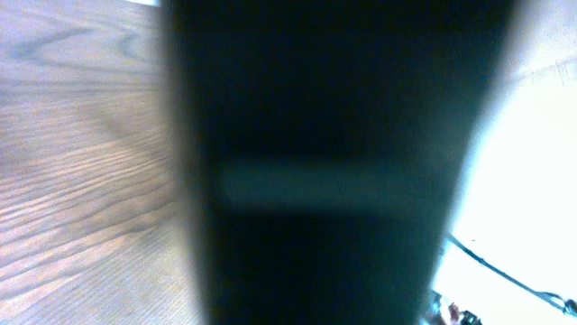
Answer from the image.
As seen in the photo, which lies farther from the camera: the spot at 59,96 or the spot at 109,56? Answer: the spot at 109,56
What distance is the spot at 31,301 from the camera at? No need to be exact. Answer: 11 in
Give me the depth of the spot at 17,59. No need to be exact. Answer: 13 in
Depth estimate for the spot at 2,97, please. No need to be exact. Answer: 12 in
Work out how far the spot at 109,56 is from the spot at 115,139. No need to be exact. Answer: 5 in
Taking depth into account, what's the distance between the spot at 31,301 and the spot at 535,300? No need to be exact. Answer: 21 in
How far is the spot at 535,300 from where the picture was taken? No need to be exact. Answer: 13 in
